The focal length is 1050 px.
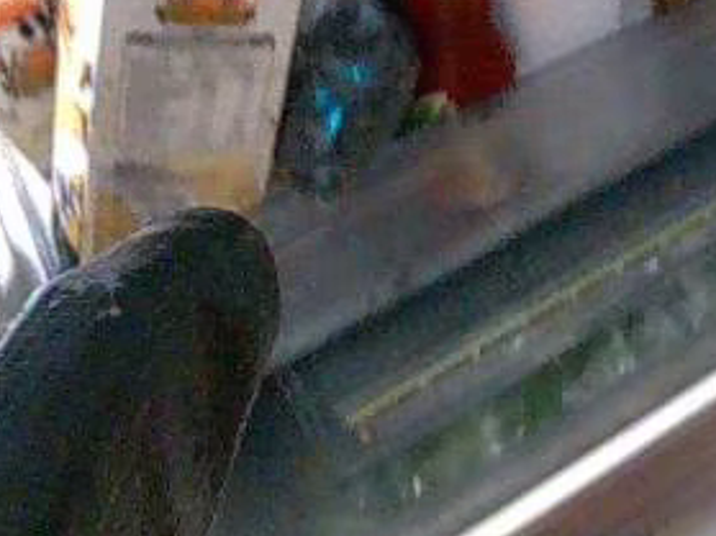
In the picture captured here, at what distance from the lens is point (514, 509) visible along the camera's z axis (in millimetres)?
461

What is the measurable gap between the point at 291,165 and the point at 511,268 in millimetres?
151

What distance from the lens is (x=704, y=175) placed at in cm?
54.1

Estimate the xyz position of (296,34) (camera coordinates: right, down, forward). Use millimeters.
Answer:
(-23, -89, 406)

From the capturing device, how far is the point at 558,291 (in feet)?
1.704

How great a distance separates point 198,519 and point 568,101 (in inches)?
16.49

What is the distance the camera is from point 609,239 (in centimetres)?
53.0

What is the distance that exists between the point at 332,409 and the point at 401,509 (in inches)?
2.40

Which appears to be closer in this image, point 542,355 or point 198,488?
point 198,488

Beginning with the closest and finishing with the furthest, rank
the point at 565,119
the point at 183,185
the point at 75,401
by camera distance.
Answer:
the point at 75,401
the point at 183,185
the point at 565,119

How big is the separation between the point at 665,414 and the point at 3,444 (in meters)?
0.442

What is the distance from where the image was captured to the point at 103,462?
68 millimetres

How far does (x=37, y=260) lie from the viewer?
439mm

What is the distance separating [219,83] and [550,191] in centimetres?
19.9

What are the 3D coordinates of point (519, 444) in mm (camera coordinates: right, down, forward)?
(74, 81, 482)

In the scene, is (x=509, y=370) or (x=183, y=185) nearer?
(x=183, y=185)

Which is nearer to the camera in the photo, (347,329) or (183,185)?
(183,185)

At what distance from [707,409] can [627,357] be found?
0.045 m

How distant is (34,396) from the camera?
0.069 m

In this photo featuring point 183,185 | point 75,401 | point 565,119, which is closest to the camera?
point 75,401

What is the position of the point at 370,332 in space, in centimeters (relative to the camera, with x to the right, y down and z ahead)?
(0.7, 3.1, 52.3)

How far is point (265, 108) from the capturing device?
0.402 m

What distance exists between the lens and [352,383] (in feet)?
1.681
